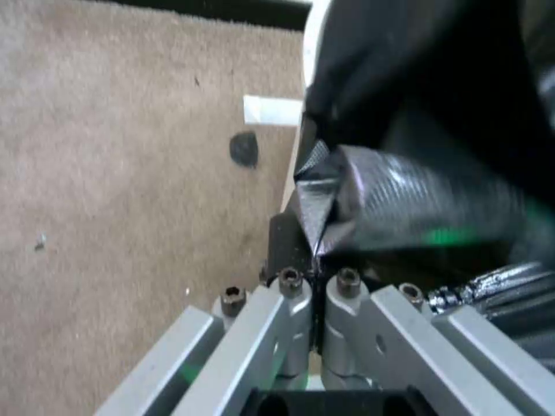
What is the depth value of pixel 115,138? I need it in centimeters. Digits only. 44
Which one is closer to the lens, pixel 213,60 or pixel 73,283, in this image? pixel 73,283
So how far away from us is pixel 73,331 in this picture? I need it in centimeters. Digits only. 34
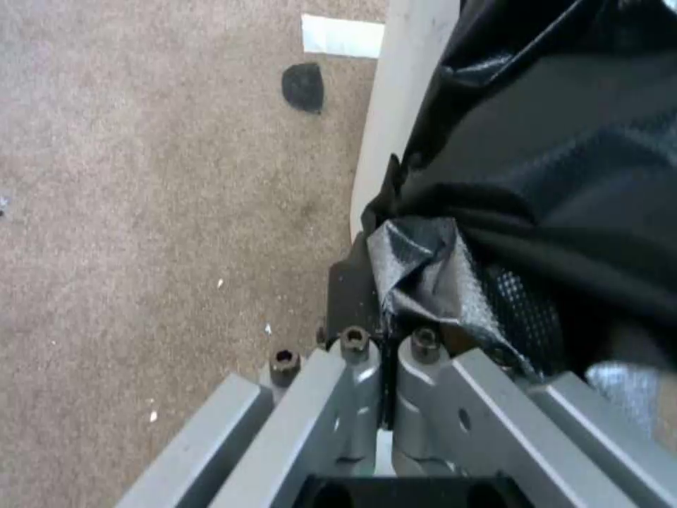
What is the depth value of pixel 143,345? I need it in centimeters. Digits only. 28
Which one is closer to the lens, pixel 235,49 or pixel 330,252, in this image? pixel 330,252
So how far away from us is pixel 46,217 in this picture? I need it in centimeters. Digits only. 30
